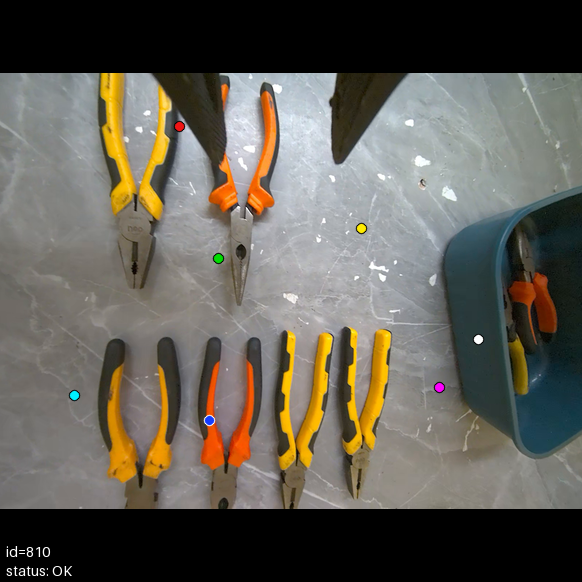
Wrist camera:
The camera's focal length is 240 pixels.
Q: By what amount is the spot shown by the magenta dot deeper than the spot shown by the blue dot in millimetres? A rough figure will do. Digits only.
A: 91
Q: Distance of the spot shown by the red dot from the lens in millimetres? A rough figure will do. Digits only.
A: 194
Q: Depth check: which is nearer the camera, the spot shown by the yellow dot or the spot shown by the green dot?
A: spot shown by the green dot
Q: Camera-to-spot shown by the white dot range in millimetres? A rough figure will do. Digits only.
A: 253
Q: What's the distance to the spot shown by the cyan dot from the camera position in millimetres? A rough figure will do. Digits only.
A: 194
